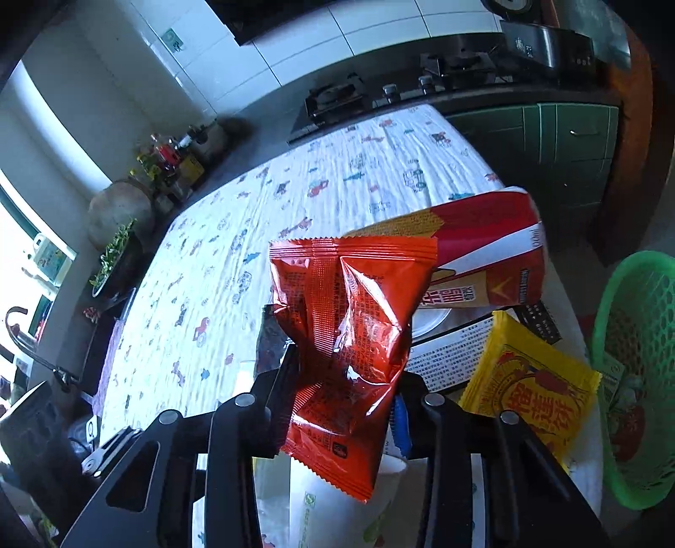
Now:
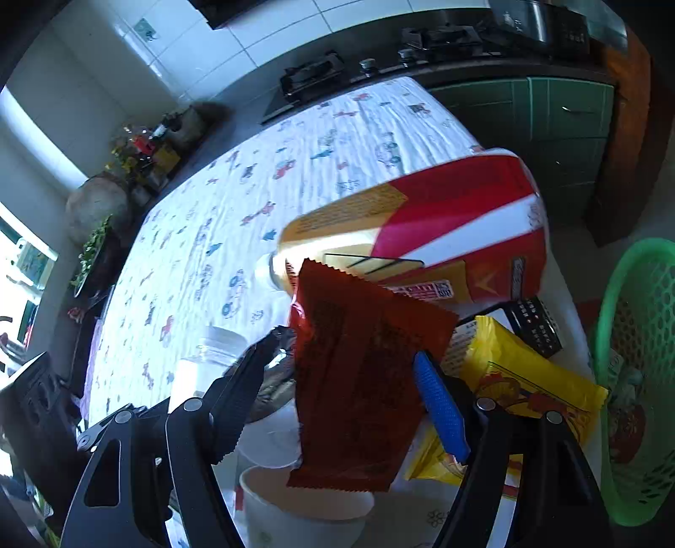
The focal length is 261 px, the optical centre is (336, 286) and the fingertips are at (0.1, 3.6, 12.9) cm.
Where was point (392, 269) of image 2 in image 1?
[431, 276]
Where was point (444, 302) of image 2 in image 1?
[468, 303]
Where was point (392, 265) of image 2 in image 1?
[432, 273]
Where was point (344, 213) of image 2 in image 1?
[393, 231]
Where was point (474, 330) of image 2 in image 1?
[491, 323]
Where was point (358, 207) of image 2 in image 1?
[406, 227]
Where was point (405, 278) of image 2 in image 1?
[440, 283]
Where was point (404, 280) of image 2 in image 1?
[439, 285]
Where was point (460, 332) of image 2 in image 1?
[479, 327]
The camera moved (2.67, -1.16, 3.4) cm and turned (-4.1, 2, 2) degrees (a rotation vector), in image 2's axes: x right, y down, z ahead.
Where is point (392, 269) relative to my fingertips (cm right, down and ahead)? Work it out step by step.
Match in image 1: (431, 276)
Lens distortion: too large to triangulate
Depth by eye ≈ 11.1 cm
Right of the camera = (x - centre x) * depth / focal length = (392 - 336) * 11.1 / 261 = 2.4 cm
Down from the camera = (y - centre y) * depth / focal length = (269 - 286) * 11.1 / 261 = -0.7 cm
From the fingertips = (right, down, depth) - fingertips = (2.4, -0.7, 11.1) - (0.1, 3.6, 12.9) = (2.3, -4.3, -1.8) cm
Between the fingers? no
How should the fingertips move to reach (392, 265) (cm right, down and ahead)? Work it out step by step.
Match in image 1: (432, 273)
Lens distortion: too large to triangulate
Depth by eye ≈ 11.0 cm
Right of the camera = (x - centre x) * depth / focal length = (392 - 336) * 11.0 / 261 = 2.4 cm
Down from the camera = (y - centre y) * depth / focal length = (265 - 286) * 11.0 / 261 = -0.9 cm
From the fingertips = (right, down, depth) - fingertips = (2.4, -0.9, 11.0) - (0.1, 3.6, 12.9) = (2.3, -4.5, -1.9) cm
Between the fingers? no
